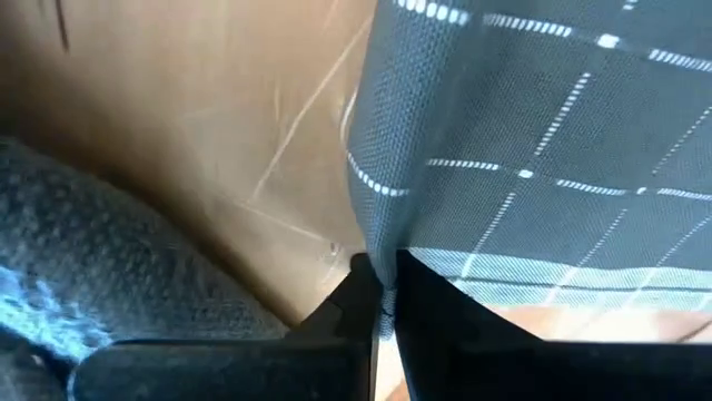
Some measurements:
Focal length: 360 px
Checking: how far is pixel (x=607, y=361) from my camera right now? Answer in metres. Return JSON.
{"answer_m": 0.034}
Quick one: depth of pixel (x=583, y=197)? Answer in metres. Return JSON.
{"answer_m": 0.105}
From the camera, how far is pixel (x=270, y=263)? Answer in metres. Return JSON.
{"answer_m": 0.102}
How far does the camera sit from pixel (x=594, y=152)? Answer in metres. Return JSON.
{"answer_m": 0.096}
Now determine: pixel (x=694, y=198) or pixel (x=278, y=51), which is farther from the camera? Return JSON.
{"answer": "pixel (x=694, y=198)"}
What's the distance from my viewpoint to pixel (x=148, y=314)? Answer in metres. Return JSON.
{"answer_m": 0.088}
